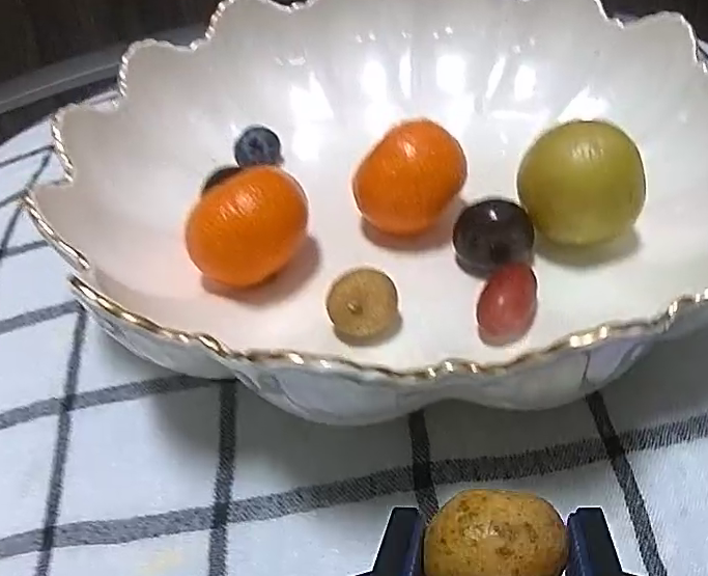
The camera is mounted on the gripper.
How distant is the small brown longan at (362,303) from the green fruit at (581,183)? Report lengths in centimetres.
Roughly 8.5 cm in a straight line.

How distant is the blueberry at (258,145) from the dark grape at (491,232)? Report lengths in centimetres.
Roughly 12.8 cm in a straight line.

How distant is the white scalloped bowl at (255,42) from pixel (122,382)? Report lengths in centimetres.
Roughly 18.7 cm in a straight line.

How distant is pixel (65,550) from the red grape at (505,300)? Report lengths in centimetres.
Roughly 16.1 cm in a straight line.

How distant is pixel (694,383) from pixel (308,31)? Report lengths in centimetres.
Roughly 25.7 cm in a straight line.

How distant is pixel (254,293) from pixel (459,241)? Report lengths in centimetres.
Roughly 7.7 cm in a straight line.

